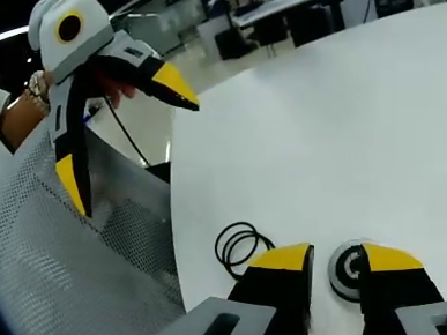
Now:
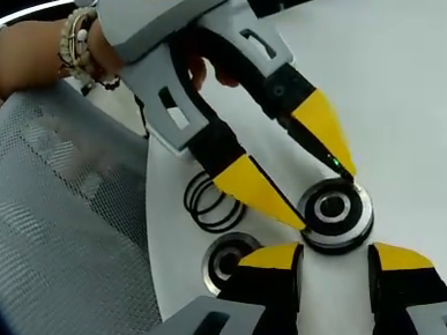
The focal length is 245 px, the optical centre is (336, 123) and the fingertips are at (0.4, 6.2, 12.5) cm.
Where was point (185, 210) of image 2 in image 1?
[218, 261]
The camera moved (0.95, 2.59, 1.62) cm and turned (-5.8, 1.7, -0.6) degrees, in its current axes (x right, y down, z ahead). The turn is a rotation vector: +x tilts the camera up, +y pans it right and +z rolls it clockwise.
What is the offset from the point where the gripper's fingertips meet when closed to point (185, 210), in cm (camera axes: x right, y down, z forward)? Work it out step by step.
Match in image 1: (218, 261)
Lens distortion: too large to triangulate
Estimated depth ≈ 15.7 cm
Right of the camera ≈ -11.8 cm
Down from the camera ≈ 6.9 cm
From the fingertips = (right, down, depth) − fingertips = (-11.8, 6.9, 15.7) − (0.4, 6.2, 12.5) = (-12.2, 0.7, 3.2) cm
Would closing now pinch that exact spot? no
